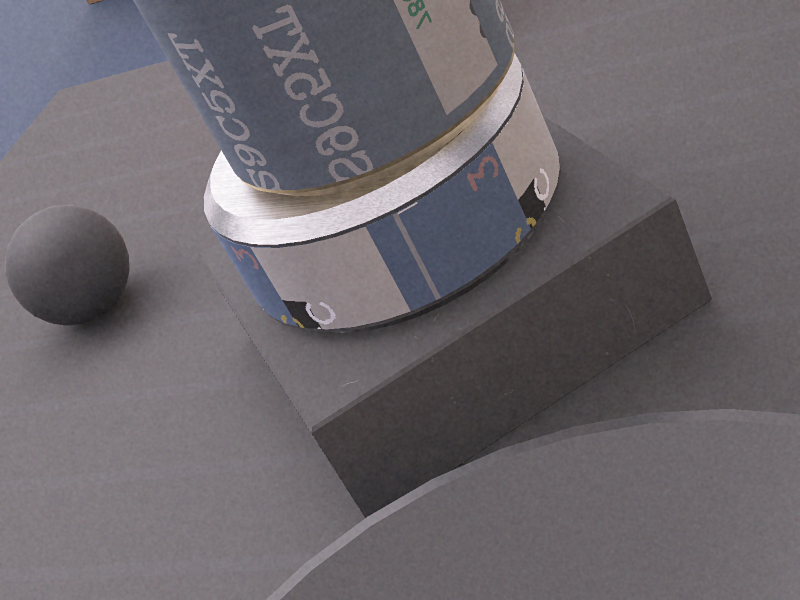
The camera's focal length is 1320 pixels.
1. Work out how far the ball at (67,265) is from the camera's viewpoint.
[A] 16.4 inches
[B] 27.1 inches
[A] 16.4 inches
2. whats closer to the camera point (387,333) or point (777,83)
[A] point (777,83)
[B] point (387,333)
[B] point (387,333)
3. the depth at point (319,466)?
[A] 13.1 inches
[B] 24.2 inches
[A] 13.1 inches
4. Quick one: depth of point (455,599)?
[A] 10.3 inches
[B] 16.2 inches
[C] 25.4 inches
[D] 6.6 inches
[A] 10.3 inches
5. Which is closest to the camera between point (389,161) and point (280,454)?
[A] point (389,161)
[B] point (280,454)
[A] point (389,161)
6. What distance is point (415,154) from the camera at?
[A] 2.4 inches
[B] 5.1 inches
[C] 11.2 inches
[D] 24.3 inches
[C] 11.2 inches
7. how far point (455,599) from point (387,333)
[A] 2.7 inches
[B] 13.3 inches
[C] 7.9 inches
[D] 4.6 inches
[A] 2.7 inches
